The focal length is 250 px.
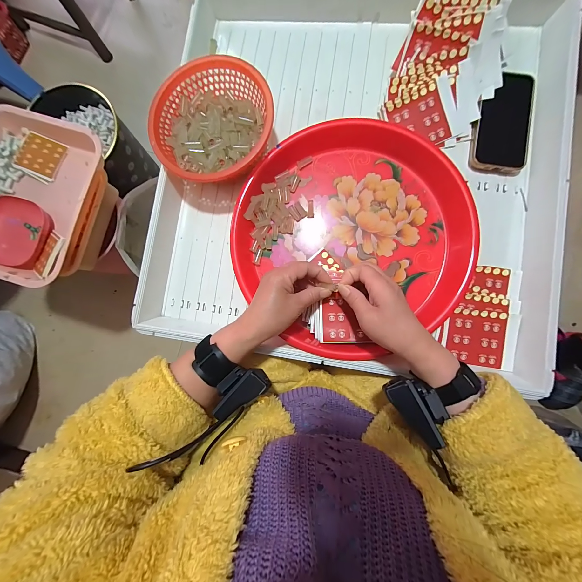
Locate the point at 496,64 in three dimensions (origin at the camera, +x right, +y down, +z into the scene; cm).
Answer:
(29.9, -32.8, 36.1)

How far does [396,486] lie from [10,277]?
2.328 ft

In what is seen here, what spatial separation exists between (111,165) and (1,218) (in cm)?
25.5

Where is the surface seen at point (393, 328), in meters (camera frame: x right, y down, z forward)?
(0.107, 0.039, 0.261)

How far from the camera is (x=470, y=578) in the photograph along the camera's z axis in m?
0.139

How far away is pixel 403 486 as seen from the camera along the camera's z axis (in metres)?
0.201

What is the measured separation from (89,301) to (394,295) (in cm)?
108.1

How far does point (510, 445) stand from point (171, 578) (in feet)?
0.886

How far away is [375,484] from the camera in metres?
0.195

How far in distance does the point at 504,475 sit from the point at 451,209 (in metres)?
0.309

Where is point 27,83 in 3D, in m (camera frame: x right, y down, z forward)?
(-0.668, -0.526, 0.629)

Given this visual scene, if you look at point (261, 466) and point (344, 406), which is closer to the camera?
point (261, 466)

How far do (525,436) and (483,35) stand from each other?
50.6cm

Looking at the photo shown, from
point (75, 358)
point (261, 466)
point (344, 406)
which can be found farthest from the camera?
point (75, 358)

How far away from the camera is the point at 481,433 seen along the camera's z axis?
0.223 meters

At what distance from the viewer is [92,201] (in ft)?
1.734

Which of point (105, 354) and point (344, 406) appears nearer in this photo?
point (344, 406)

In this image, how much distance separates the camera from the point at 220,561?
0.135 metres

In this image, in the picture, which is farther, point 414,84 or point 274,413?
point 414,84

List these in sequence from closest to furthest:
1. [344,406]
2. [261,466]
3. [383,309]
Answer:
[261,466] < [383,309] < [344,406]

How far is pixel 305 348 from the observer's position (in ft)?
1.145

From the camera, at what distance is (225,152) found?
34.9 cm

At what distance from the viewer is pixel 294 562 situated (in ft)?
0.455
